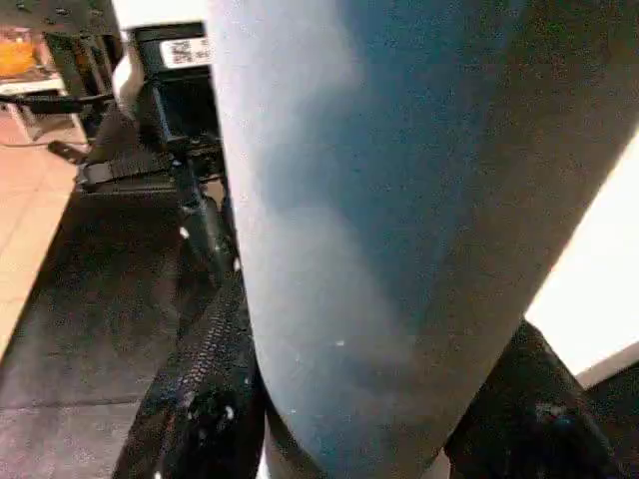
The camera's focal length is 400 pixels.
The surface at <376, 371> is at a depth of 60 mm.
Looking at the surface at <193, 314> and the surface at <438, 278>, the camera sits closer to the surface at <438, 278>.
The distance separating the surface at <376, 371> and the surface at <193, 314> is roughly 161 mm.
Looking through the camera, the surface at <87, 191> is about 272 mm away.
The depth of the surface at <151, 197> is 272 mm.
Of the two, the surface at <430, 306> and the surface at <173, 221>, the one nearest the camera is the surface at <430, 306>.
